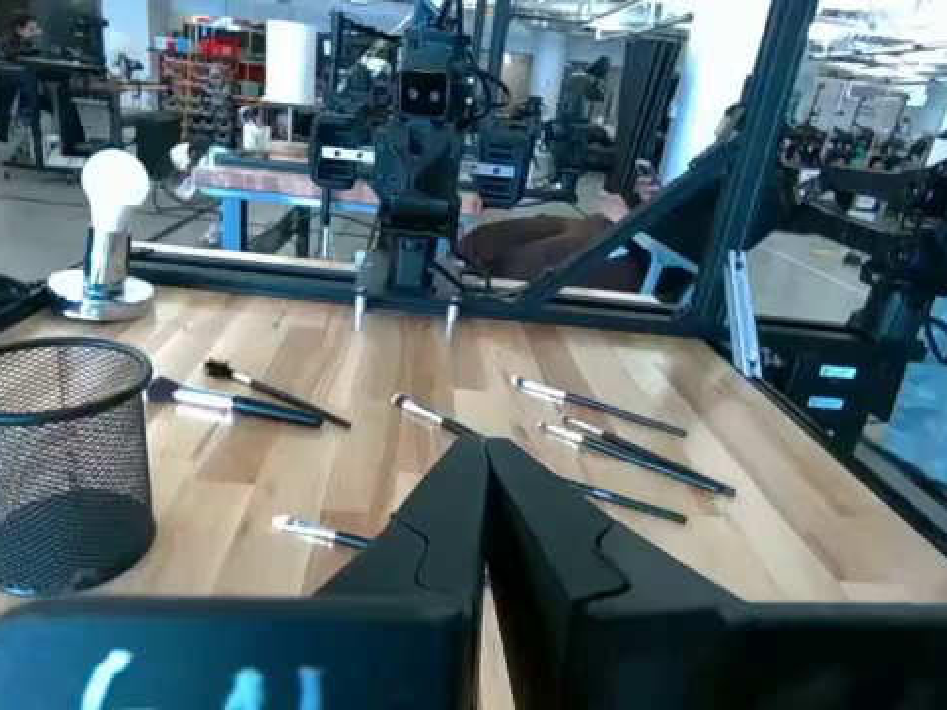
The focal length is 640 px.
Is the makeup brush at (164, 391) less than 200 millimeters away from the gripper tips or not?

No.

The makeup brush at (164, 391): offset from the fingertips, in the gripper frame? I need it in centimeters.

22 centimeters left; 14 centimeters down; 36 centimeters forward.

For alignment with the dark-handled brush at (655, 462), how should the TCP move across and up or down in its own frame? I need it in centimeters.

15 centimeters right; 18 centimeters down.

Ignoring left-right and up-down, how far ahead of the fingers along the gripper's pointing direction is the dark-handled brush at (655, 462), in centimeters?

33 centimeters.

